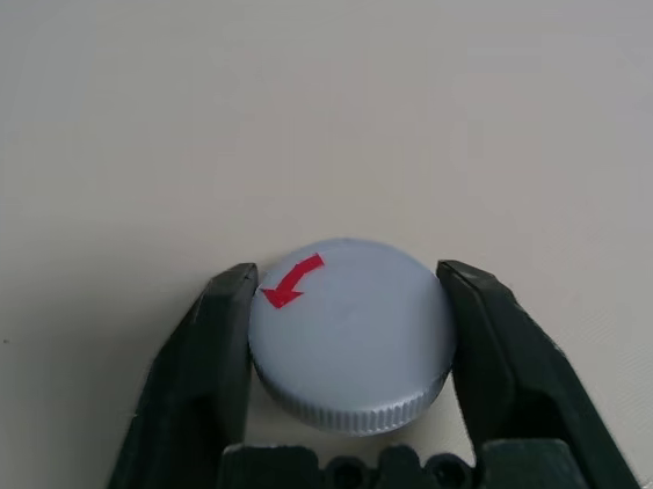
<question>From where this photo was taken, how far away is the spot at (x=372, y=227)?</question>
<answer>~163 millimeters</answer>
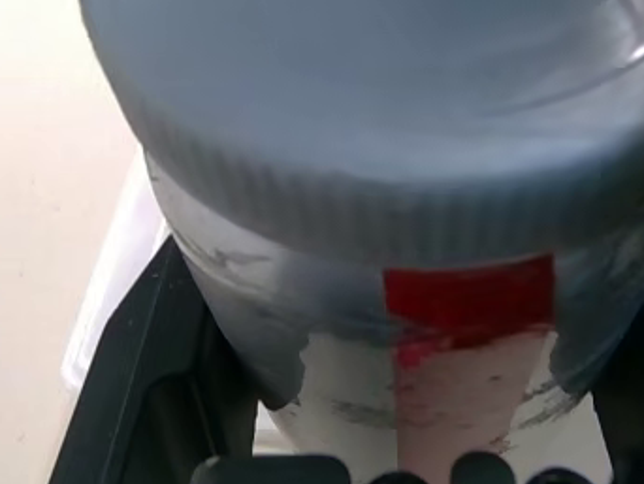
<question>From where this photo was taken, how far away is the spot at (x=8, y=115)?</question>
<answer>~321 millimeters</answer>
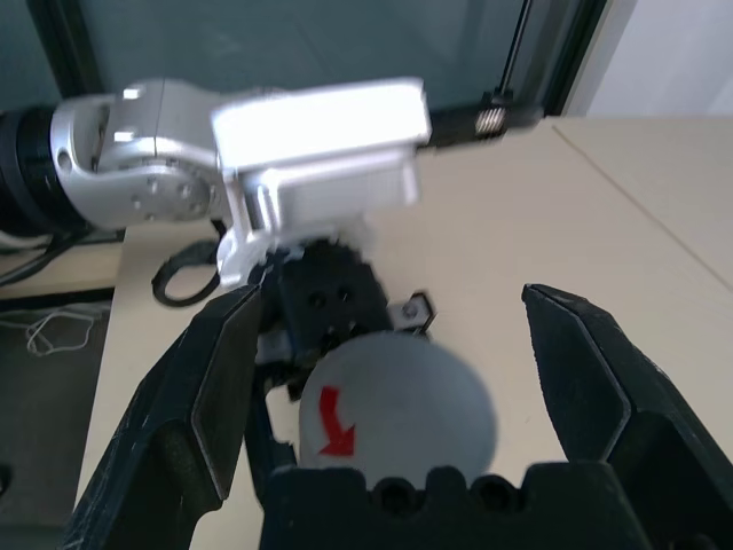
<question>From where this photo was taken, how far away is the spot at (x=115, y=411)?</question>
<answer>~314 millimeters</answer>
